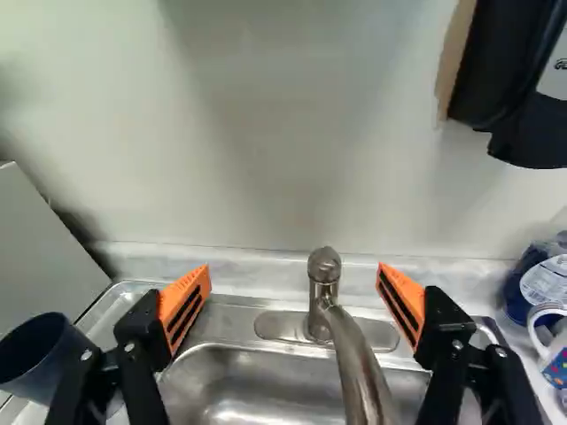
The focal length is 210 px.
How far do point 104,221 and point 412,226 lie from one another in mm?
630

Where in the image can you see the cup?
(39, 353)

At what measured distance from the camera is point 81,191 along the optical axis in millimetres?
421

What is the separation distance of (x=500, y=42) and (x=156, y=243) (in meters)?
0.618

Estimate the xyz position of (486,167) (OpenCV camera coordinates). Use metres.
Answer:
(0.274, -0.074, 0.292)

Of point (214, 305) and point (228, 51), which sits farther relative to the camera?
point (214, 305)

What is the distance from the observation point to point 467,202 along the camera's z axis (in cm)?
32.6

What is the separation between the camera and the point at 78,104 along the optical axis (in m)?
0.316

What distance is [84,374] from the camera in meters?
0.090

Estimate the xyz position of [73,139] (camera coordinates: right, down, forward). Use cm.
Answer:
(-37.5, -14.0, 35.4)

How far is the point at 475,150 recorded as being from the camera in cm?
28.2

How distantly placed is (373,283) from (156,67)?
493 mm

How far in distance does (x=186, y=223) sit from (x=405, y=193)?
1.344ft

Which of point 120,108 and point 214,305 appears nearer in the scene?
point 120,108

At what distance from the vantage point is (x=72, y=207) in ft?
1.481

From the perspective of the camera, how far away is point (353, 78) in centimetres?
25.4

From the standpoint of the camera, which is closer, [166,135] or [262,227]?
[166,135]

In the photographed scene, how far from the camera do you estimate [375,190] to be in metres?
0.335

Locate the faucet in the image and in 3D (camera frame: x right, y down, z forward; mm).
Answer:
[353,359], at (52, 115, 175)
